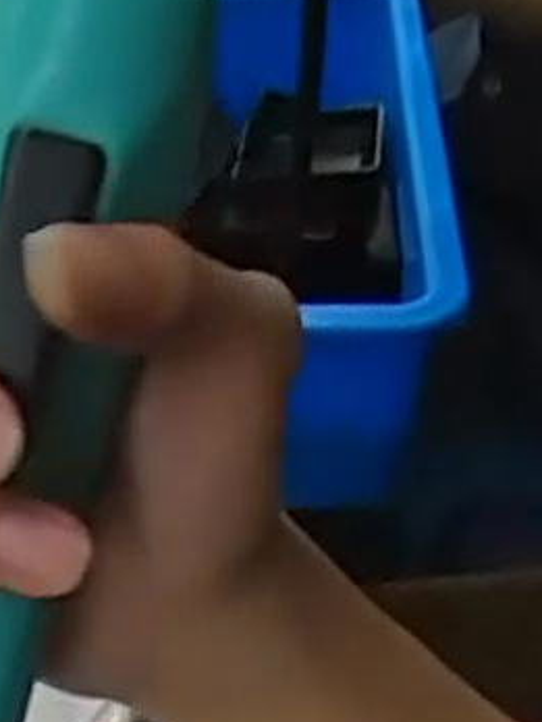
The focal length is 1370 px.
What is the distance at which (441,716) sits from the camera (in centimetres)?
31.9

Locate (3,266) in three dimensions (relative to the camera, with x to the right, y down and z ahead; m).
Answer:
(-0.040, -0.014, 0.206)

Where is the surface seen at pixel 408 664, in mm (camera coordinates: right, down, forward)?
(31, 70, 313)

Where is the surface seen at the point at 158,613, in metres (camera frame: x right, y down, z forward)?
(-0.021, 0.048, 0.256)

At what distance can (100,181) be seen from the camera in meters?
0.209

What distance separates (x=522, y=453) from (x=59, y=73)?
76.6 cm

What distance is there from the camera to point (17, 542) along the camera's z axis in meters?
0.206

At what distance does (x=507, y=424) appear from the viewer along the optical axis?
0.929 m

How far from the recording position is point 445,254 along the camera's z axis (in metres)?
0.445

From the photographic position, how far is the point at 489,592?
87.4 cm

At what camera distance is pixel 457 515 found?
3.074 ft

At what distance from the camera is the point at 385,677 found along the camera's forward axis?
309 mm

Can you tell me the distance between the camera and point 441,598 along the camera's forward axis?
0.868m
